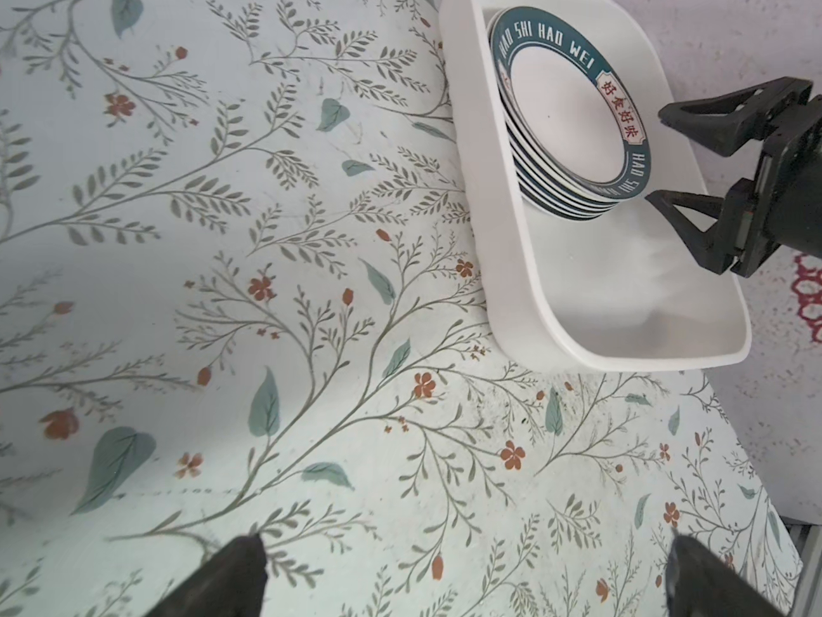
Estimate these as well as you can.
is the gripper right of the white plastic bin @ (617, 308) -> no
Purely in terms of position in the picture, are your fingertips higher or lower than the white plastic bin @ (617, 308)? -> lower
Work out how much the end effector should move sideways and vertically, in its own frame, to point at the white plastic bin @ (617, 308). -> right 0.133m / down 0.080m
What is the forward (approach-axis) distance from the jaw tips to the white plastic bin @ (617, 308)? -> approx. 0.283m
